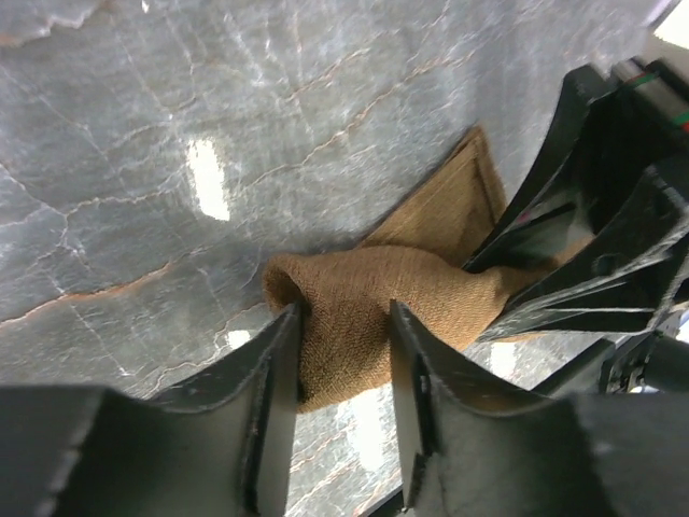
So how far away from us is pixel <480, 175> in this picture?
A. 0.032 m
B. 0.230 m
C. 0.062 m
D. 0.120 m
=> B
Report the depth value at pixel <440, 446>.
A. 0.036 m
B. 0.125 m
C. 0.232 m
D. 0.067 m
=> D
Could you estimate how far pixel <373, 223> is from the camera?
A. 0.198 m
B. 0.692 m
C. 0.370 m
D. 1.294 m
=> A
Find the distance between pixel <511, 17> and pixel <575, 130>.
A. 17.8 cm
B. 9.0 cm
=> B
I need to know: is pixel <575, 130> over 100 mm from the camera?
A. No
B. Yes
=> B
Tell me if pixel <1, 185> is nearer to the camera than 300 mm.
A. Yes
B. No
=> A
